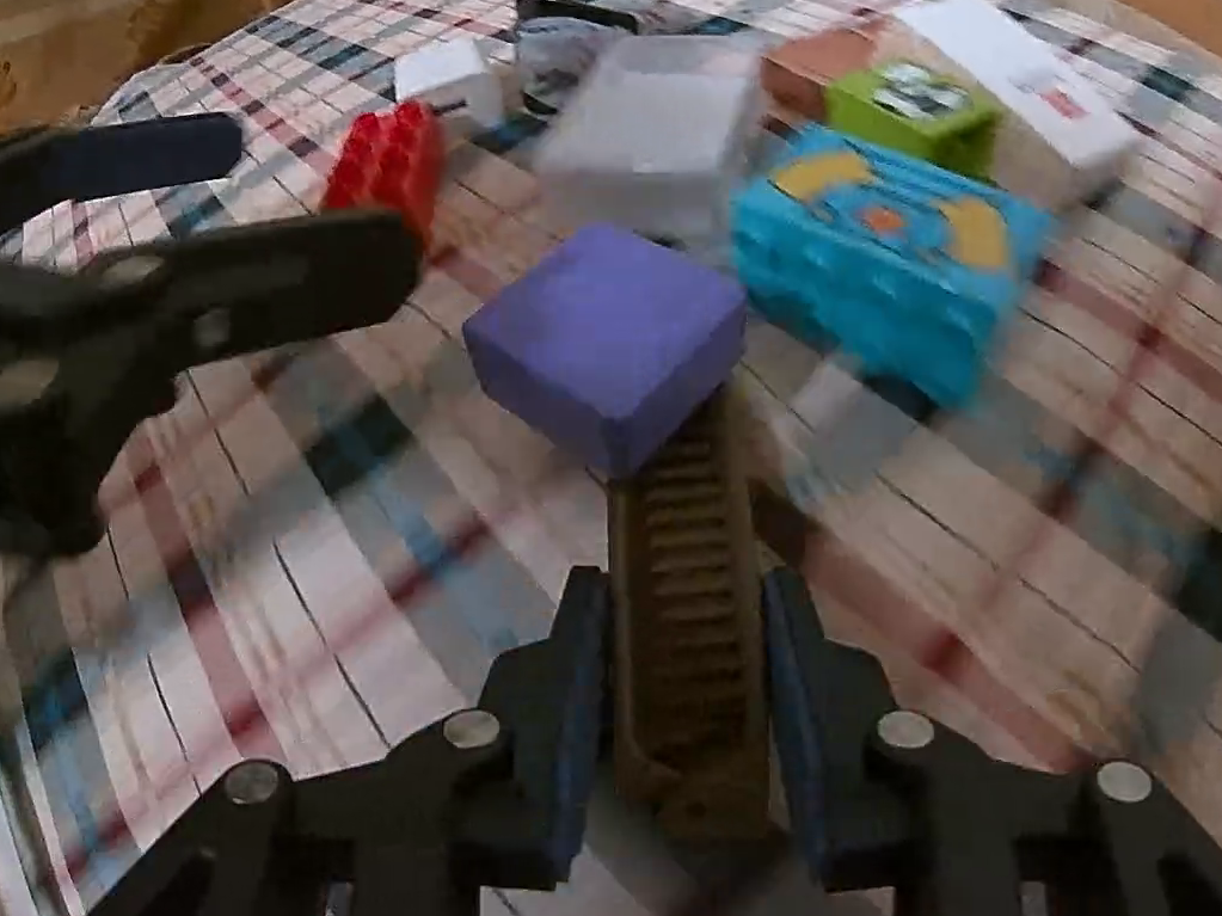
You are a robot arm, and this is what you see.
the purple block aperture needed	4.2cm
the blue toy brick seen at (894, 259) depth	14.0cm
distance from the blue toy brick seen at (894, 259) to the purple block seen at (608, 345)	6.0cm
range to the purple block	12.4cm
